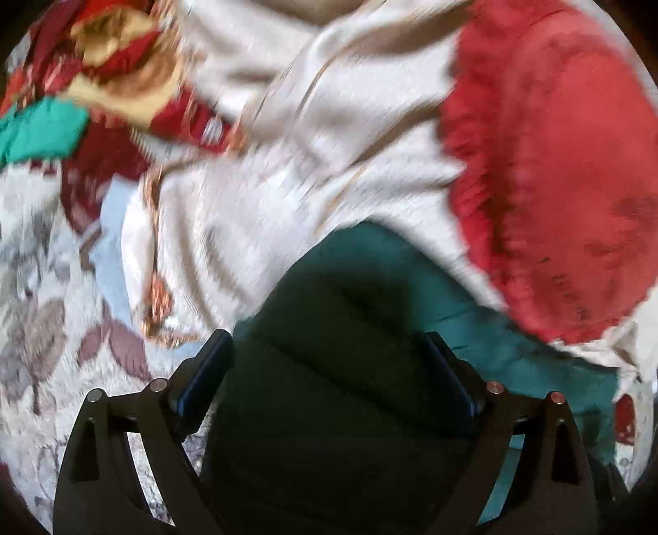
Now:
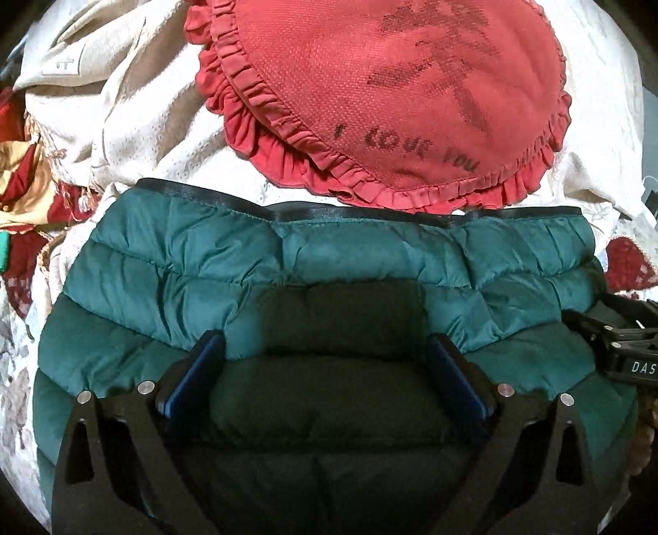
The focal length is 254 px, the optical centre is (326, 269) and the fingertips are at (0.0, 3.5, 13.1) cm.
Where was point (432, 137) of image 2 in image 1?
[583, 295]
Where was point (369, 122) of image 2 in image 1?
[564, 268]
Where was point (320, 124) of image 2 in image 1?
[537, 247]
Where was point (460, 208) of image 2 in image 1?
[555, 337]
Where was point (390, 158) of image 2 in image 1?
[553, 294]
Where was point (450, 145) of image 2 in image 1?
[586, 302]
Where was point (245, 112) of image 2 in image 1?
[483, 182]
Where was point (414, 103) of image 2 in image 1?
[591, 270]
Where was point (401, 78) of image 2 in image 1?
[598, 252]
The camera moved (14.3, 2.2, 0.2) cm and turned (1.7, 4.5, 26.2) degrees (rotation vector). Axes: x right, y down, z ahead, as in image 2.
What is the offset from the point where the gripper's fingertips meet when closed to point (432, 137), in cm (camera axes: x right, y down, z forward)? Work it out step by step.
Match in image 1: (583, 295)
Lens distortion: too large to triangulate
Estimated depth: about 16.8 cm
Right of the camera: about 8.4 cm
Down from the camera: about -10.4 cm
Offset = (right, down, depth) - fingertips = (8.4, -10.4, 16.8) - (0.0, 3.5, 13.1) = (8.4, -13.9, 3.7) cm
Between the fingers? no
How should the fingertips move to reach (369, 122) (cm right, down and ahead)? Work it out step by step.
Match in image 1: (564, 268)
Lens distortion: too large to triangulate
Estimated depth: about 16.1 cm
Right of the camera: about 3.1 cm
Down from the camera: about -10.7 cm
Offset = (right, down, depth) - fingertips = (3.1, -10.7, 16.1) - (0.0, 3.5, 13.1) = (3.1, -14.2, 3.0) cm
Between the fingers? no
